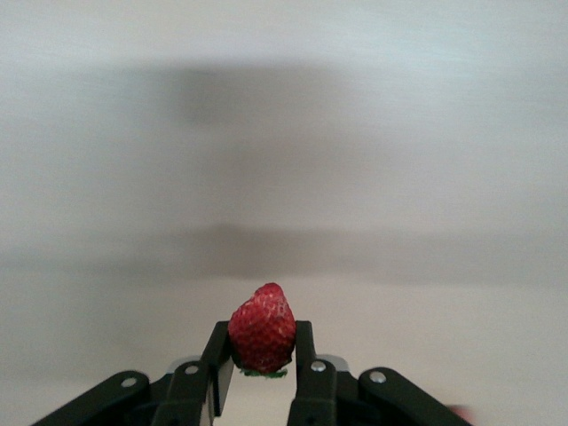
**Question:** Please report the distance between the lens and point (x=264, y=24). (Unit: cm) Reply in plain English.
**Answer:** It's roughly 18.2 cm from the lens.

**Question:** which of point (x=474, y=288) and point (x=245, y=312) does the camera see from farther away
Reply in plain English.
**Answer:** It would be point (x=474, y=288).

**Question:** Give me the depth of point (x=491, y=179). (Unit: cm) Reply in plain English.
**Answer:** The camera is 20.4 cm from point (x=491, y=179).

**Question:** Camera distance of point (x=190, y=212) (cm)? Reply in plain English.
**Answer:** The camera is 23.0 cm from point (x=190, y=212).

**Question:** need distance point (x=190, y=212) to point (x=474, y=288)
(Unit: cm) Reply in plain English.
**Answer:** Close to 19.9 cm.

